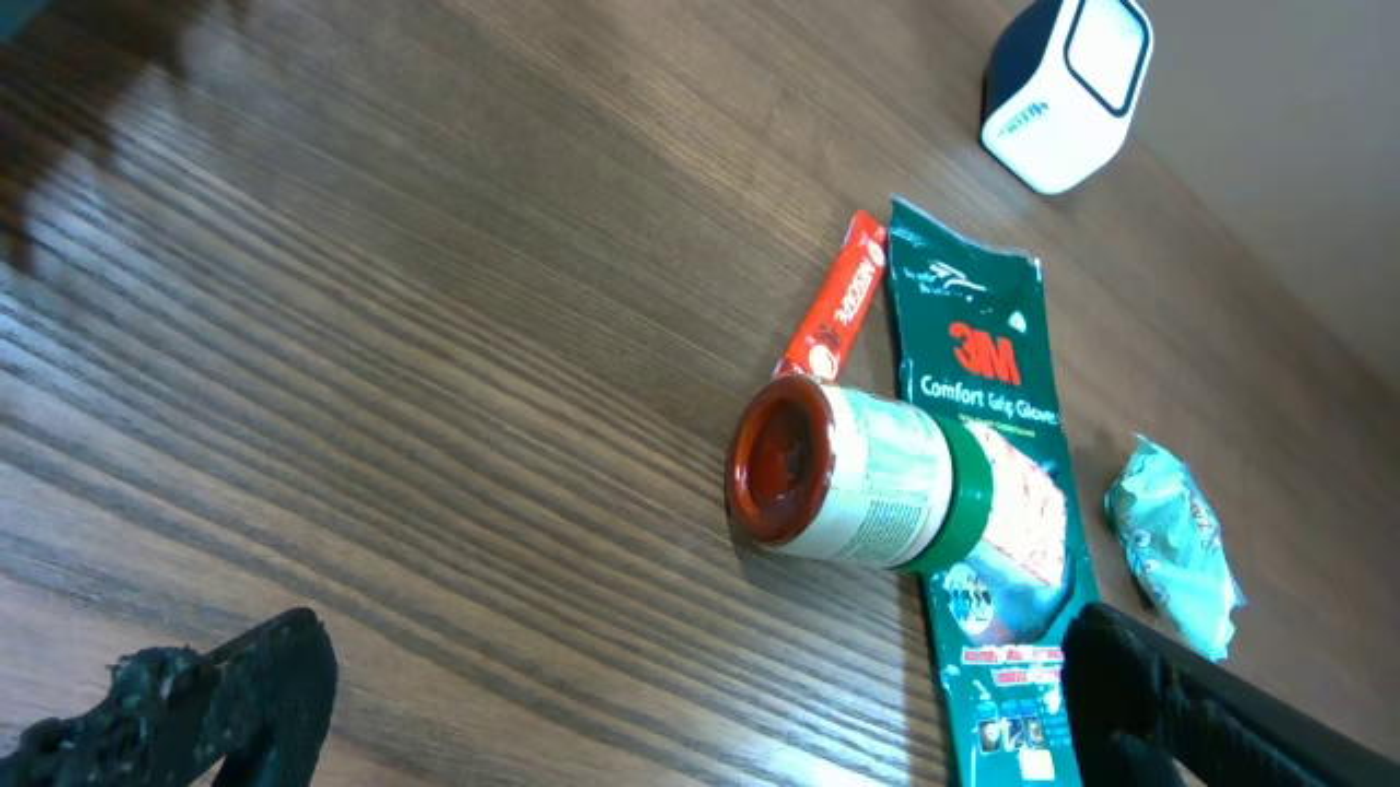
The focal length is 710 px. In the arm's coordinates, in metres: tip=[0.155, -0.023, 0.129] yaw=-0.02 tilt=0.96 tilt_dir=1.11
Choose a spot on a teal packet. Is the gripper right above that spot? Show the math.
Teal packet: at (970, 287)
Going straight down, the gripper lands at: (437, 660)
Gap right in the picture ≈ 0.258 m
Gap up in the picture ≈ 0.204 m
Picture right, in the arm's axes = (cos(yaw), sin(yaw)) = (cos(-0.02), sin(-0.02)) = (1.000, -0.020)
Picture up, in the arm's axes = (-sin(yaw), cos(yaw)) = (0.020, 1.000)
Move = gap right × picture right + gap up × picture up = 0.258 × (1.000, -0.020) + 0.204 × (0.020, 1.000) = (0.262, 0.199) m
New position = tip + move = (0.155, -0.023) + (0.262, 0.199) = (0.417, 0.176) m
Distance to move = √(0.262² + 0.199²) = 0.329 m
Lined up (within 0.02 m)? 0.329 ≥ 0.02, so no
